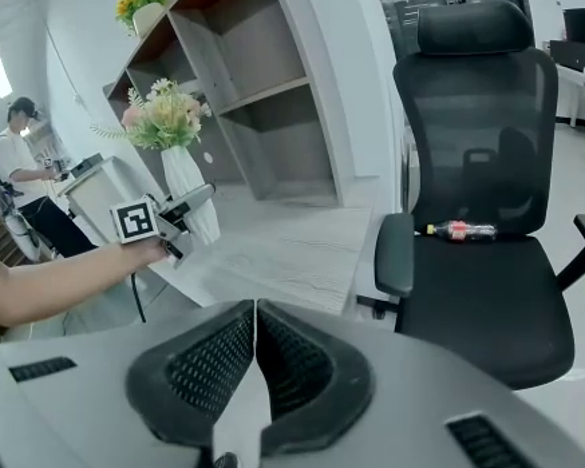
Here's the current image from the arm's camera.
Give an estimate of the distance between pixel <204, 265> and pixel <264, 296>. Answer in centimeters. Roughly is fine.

roughly 17 cm

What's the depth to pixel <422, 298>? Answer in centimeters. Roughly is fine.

roughly 47 cm

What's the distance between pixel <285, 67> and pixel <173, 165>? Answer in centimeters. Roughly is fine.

roughly 32 cm

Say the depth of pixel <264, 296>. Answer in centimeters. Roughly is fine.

roughly 31 cm

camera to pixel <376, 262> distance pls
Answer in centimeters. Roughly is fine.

roughly 40 cm

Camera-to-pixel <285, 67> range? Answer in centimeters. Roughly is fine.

roughly 35 cm

